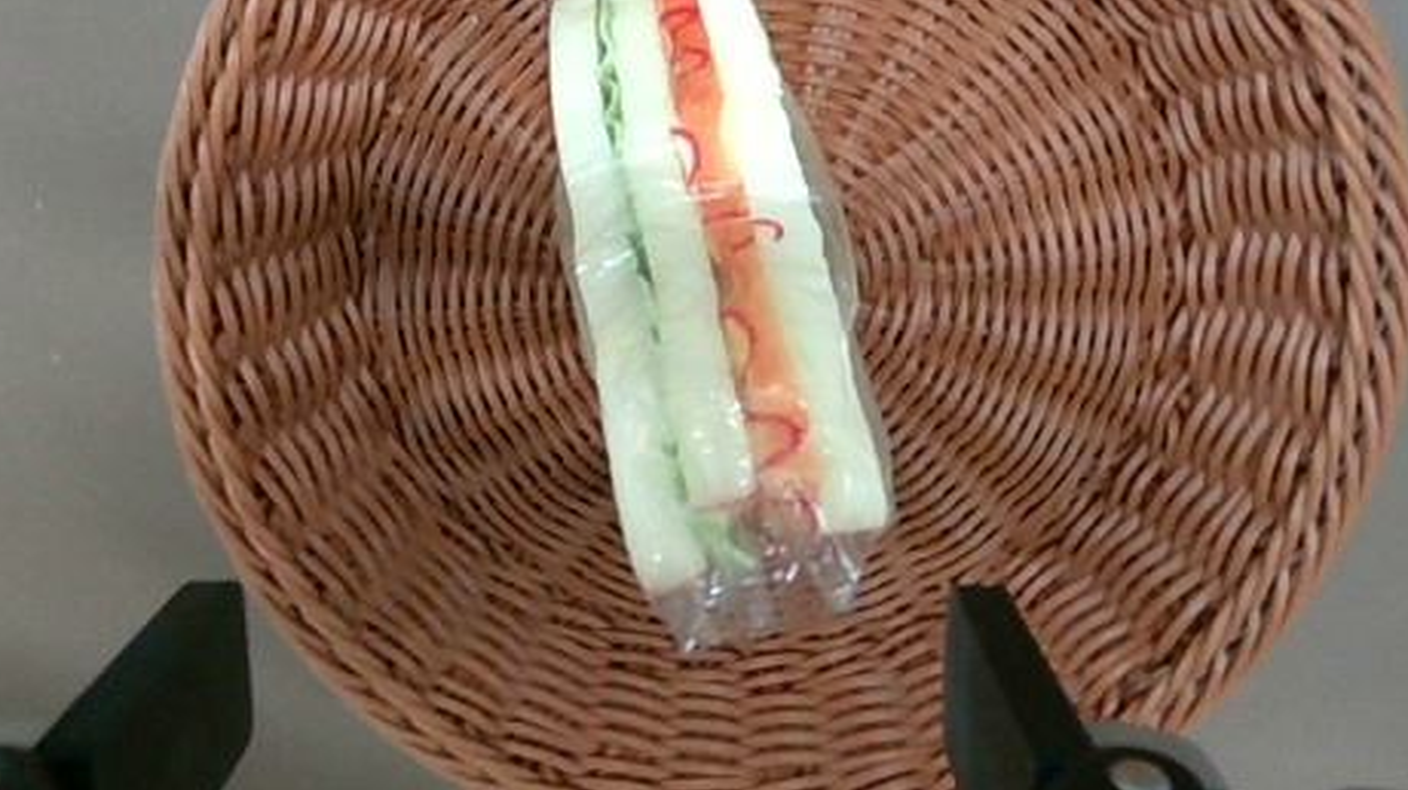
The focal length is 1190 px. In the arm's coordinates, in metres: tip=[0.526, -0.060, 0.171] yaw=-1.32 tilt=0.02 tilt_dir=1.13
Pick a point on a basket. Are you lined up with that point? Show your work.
Basket: at (1075, 41)
Going straight down, the gripper lands at: (628, 483)
Offset right in the image ~ 0.108 m
Offset up in the image ~ 0.076 m
Image right, in the arm's axes = (cos(yaw), sin(yaw)) = (cos(-1.32), sin(-1.32)) = (0.248, -0.969)
Image up, in the arm's axes = (-sin(yaw), cos(yaw)) = (0.969, 0.248)
Move = offset right * image right + offset up * image up = 0.108 * (0.248, -0.969) + 0.076 * (0.969, 0.248) = (0.100, -0.086) m
Target = tip + move = (0.526, -0.060) + (0.100, -0.086) = (0.626, -0.146) m
Length of the move = sqrt(0.100**2 + (-0.086)**2) = 0.132 m
Lined up (within 0.02 m)? 0.132 >= 0.02, so no
